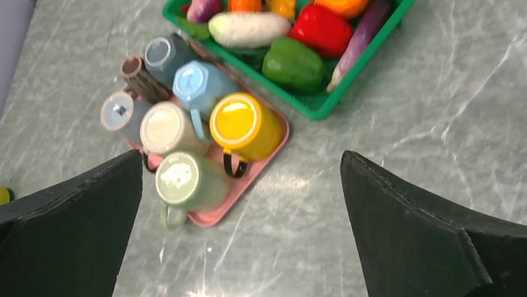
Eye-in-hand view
- To come at the light blue mug seen at (200, 83) from its side facing the gripper, should you approach it from its right or left, in the camera's view?
= right
- In the camera image, which side of the light blue mug seen at (200, 83), right or left, is the one farther from the gripper?
= left
